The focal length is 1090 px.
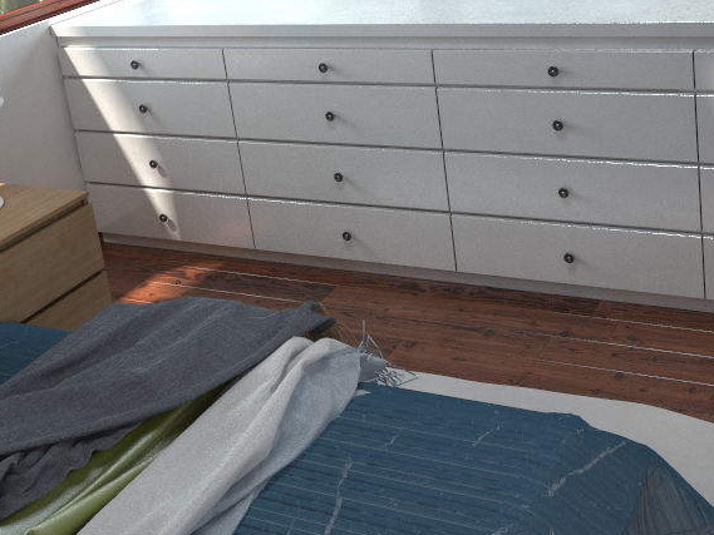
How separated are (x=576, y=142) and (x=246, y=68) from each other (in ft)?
3.75

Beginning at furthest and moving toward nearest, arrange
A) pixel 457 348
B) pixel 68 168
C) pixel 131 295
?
pixel 68 168 → pixel 131 295 → pixel 457 348

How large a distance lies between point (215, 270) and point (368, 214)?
659 millimetres

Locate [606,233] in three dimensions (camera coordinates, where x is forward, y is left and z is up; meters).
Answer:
(3.25, -0.74, 0.10)

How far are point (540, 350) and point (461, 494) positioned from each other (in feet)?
3.55

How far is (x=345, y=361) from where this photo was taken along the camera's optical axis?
258 cm

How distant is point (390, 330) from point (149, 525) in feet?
4.56

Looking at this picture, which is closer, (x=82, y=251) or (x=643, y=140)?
(x=643, y=140)

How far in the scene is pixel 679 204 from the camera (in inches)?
122

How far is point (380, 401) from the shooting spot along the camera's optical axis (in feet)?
8.17

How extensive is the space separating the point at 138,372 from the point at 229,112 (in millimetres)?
1504

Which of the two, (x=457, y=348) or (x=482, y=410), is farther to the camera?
(x=457, y=348)

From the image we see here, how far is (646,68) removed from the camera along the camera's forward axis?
296 cm

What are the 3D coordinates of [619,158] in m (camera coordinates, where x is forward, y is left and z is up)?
(3.15, -0.76, 0.31)

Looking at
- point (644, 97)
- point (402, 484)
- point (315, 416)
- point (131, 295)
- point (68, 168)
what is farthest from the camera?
point (68, 168)

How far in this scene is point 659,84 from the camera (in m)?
2.97

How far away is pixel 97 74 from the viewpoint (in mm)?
3941

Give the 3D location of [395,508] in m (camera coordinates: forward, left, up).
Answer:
(2.16, -0.07, -0.44)

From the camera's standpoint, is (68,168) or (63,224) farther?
(68,168)

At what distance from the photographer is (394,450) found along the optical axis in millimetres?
2321

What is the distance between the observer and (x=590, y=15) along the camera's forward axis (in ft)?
10.0

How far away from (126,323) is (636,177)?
4.83 ft

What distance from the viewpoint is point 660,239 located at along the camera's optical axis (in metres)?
3.18
